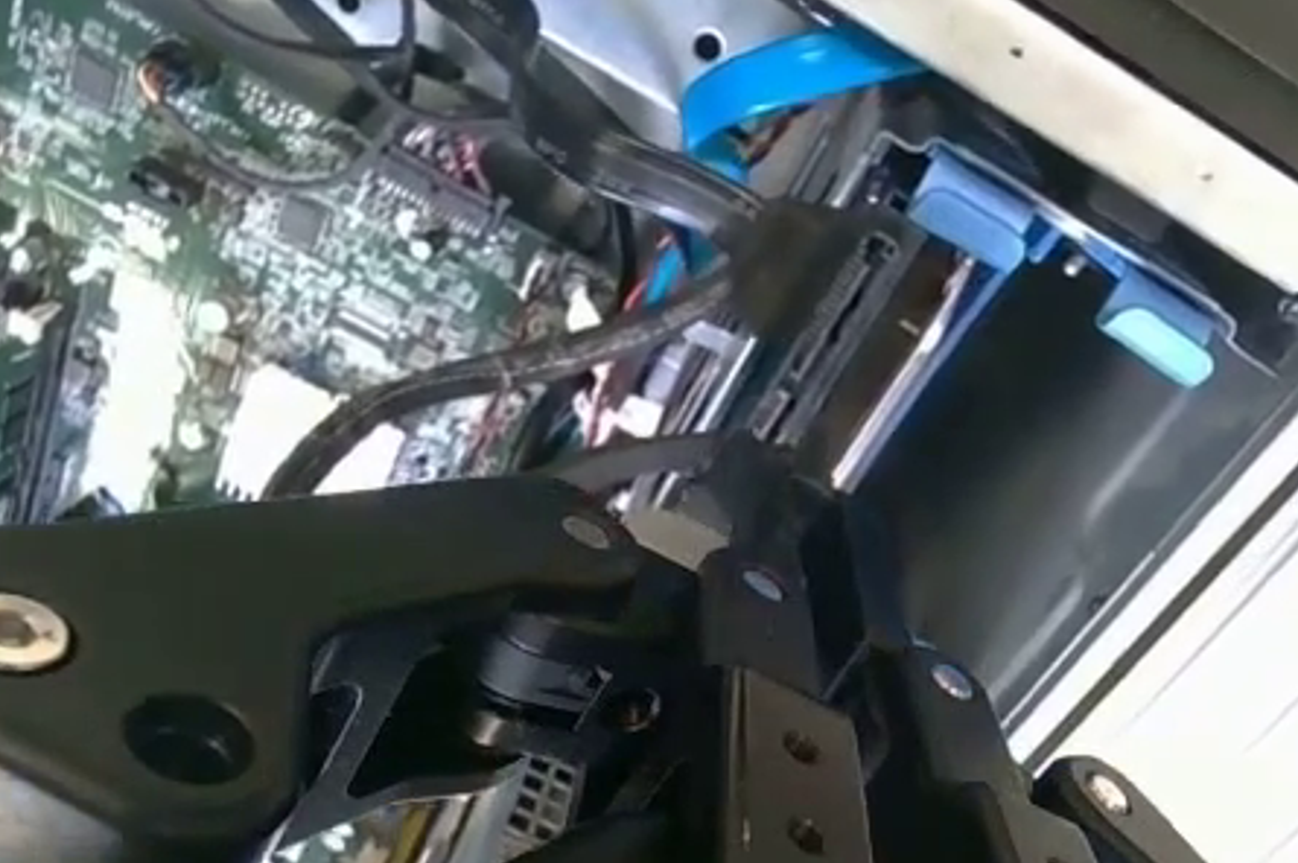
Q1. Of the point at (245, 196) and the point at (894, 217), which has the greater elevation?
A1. The point at (894, 217)

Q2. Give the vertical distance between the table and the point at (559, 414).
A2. 0.048 m

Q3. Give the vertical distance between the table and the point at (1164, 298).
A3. 0.144 m

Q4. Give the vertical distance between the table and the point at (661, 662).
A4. 0.216 m

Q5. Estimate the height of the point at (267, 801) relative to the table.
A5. 0.254 m

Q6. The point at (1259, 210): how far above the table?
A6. 0.158 m

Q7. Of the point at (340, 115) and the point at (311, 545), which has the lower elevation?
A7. The point at (340, 115)

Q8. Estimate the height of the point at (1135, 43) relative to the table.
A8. 0.158 m

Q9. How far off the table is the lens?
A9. 0.304 m

